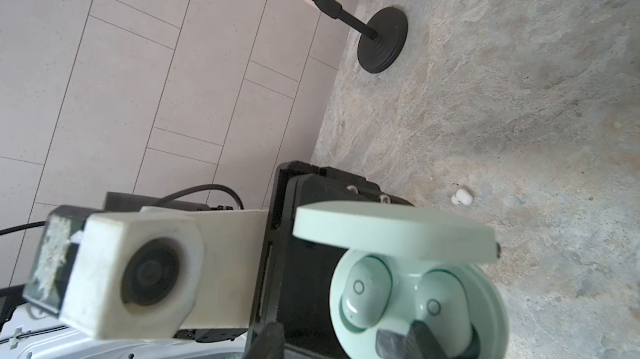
> Quick one: gripper-relative move to the mint-green charging case at (493, 319), all three components, in centimeters?
Right by 3.9 centimetres, up by 1.1 centimetres, back by 0.3 centimetres.
